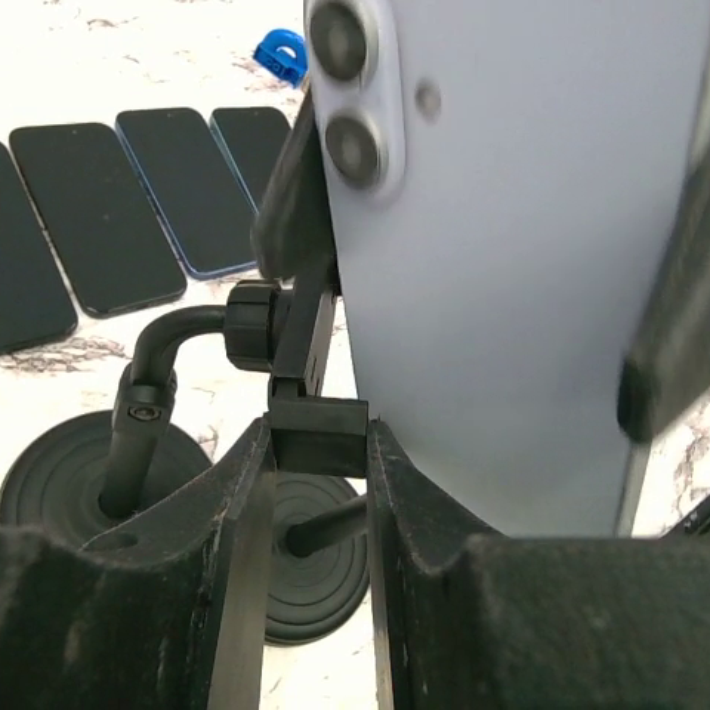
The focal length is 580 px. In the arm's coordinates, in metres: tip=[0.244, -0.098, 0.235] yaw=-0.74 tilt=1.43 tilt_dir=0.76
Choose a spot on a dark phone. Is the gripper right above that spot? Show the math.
Dark phone: pixel (204, 210)
Spot straight below the gripper: (323, 435)
Error right in the picture ~ -0.015 m
Error up in the picture ~ 0.255 m
Picture right, in the arm's axes = (cos(yaw), sin(yaw)) = (cos(-0.74), sin(-0.74)) = (0.738, -0.674)
Picture up, in the arm's axes = (-sin(yaw), cos(yaw)) = (0.674, 0.738)
Move = error right * picture right + error up * picture up = -0.015 * (0.738, -0.674) + 0.255 * (0.674, 0.738) = (0.161, 0.198) m
Target = tip + move = (0.244, -0.098) + (0.161, 0.198) = (0.405, 0.100) m
Length of the move = sqrt(0.161**2 + 0.198**2) = 0.255 m
Lined up (within 0.02 m)? 0.255 >= 0.02, so no
